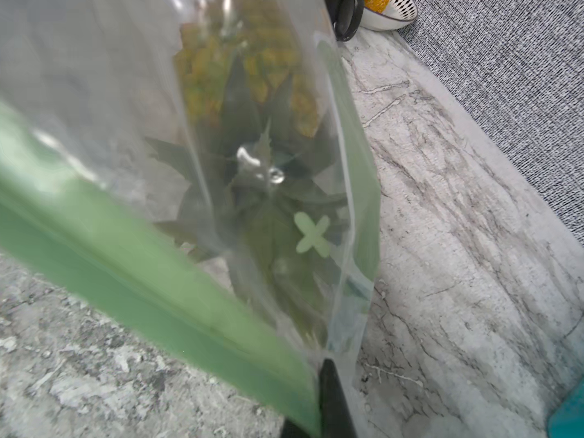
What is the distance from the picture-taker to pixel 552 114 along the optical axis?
390 mm

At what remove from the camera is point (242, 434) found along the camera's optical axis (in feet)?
0.566

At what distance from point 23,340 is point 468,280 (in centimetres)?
35.7

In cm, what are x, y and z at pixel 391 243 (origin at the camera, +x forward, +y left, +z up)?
(27.6, -10.5, -2.4)

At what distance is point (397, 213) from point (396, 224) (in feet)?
0.050

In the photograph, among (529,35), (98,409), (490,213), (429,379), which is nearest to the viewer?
(98,409)

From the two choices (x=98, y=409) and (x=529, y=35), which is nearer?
(x=98, y=409)

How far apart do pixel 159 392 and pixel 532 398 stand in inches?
11.99

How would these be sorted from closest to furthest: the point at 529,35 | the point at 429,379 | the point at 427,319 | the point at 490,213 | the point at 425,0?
the point at 429,379 → the point at 427,319 → the point at 490,213 → the point at 529,35 → the point at 425,0

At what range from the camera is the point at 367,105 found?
15.47 inches

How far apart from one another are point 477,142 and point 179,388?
1.621 ft

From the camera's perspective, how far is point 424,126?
40.3 cm

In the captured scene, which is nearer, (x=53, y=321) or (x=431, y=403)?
(x=53, y=321)

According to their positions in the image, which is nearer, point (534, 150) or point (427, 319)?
point (427, 319)

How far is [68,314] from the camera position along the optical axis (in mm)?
187

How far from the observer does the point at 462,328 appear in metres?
0.245

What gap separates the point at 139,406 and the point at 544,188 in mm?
577

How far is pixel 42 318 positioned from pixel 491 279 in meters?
0.385

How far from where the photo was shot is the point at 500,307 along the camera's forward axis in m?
0.266

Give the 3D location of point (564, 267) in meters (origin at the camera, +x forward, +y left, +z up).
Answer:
(0.321, -0.354, -0.059)

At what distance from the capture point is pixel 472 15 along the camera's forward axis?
0.464 m

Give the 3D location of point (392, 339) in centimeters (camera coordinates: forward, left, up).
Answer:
(22.5, -8.6, -9.5)

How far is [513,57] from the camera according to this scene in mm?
421
